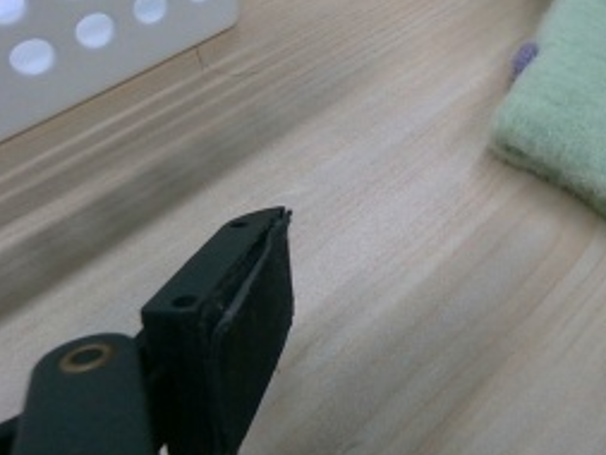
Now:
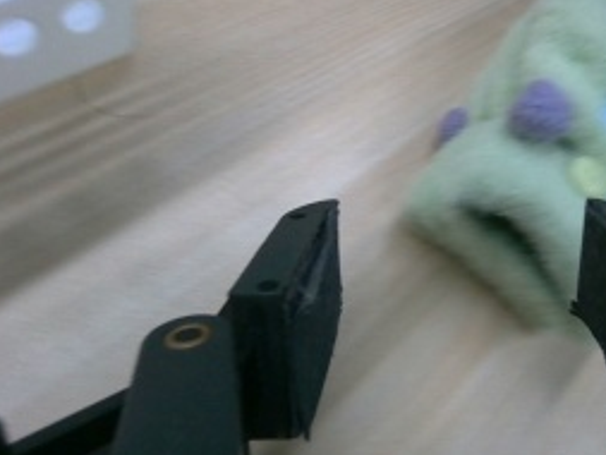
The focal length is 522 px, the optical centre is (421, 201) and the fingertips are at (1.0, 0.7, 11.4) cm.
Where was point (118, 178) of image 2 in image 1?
[237, 123]
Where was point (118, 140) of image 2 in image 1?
[233, 93]
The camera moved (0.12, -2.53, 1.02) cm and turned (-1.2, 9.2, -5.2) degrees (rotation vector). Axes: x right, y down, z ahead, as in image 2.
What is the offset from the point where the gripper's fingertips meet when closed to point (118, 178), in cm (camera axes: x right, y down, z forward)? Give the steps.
In image 1: (237, 123)
Lens distortion: small
Without the rotation = (237, 123) rotated by (1.2, -9.2, 5.2) degrees = (145, 84)
Shift in y = 84 - 178 = -94 px
Pixels from centre = 84 - 201 = -117 px
Depth = (focal length * move down - pixels from centre * move ahead) / shift = (522 * (-2.53) - (-117) * 1.02) / (-94) = (-1320.66 - (-119.34)) / (-94) = -1201.32 / (-94) = 12.8 cm
Right of the camera = (x - centre x) * depth / focal length = (118 - 421) * 12.8 / 522 = -7.4 cm
Down from the camera = (y - centre y) * depth / focal length = (178 - 201) * 12.8 / 522 = -0.6 cm
From the fingertips = (right, down, depth) - fingertips = (-7.4, -0.6, 12.8) - (1.0, 0.7, 11.4) = (-8.4, -1.3, 1.4) cm
Between the fingers? no
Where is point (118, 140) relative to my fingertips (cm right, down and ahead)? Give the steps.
In image 1: (233, 93)
Lens distortion: small
Without the rotation = (233, 93) rotated by (1.2, -9.2, 5.2) degrees = (143, 51)
Shift in y = 51 - 140 = -89 px
Pixels from centre = 51 - 201 = -150 px
Depth = (focal length * move down - pixels from centre * move ahead) / shift = (522 * (-2.53) - (-150) * 1.02) / (-89) = (-1320.66 - (-153)) / (-89) = -1167.66 / (-89) = 13.1 cm
Right of the camera = (x - centre x) * depth / focal length = (118 - 421) * 13.1 / 522 = -7.6 cm
Down from the camera = (y - centre y) * depth / focal length = (140 - 201) * 13.1 / 522 = -1.5 cm
From the fingertips = (right, down, depth) - fingertips = (-7.6, -1.5, 13.1) - (1.0, 0.7, 11.4) = (-8.6, -2.2, 1.7) cm
Between the fingers? no
